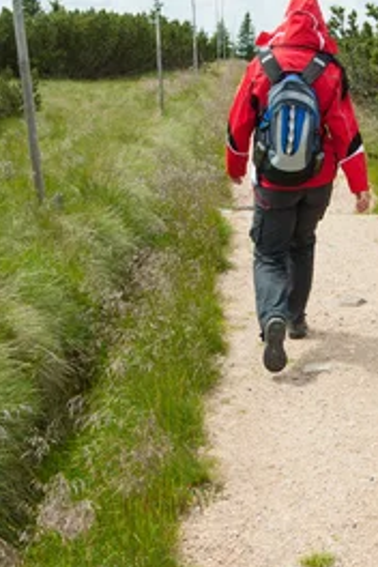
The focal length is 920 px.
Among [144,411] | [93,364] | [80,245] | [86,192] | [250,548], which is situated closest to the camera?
[250,548]

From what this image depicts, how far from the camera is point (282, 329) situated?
5.32 m

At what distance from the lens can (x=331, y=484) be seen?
4.28 m

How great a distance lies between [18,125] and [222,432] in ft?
45.0

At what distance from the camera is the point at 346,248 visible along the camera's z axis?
350 inches

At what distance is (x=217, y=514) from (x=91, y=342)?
8.55ft

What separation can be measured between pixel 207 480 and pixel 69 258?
3.37 m

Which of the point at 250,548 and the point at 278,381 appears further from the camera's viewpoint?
the point at 278,381

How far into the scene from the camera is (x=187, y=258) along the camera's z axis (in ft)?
26.5

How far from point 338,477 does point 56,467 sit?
4.99ft

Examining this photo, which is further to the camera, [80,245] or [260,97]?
[80,245]

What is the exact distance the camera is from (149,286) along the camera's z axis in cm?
700

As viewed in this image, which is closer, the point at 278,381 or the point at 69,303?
the point at 278,381

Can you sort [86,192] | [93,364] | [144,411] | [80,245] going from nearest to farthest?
[144,411]
[93,364]
[80,245]
[86,192]

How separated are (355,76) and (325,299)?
16.0 m

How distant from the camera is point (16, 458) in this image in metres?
4.72

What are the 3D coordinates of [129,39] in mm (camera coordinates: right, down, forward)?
(-3082, -12654, 47043)

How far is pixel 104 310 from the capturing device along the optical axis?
6.93 m

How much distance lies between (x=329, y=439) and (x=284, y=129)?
5.52 feet

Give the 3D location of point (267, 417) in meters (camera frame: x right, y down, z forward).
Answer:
(0.43, 0.73, 5.06)

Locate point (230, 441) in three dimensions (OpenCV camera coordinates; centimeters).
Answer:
(22, 81, 483)

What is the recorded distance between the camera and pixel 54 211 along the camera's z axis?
28.5 feet

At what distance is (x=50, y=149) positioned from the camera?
44.6ft
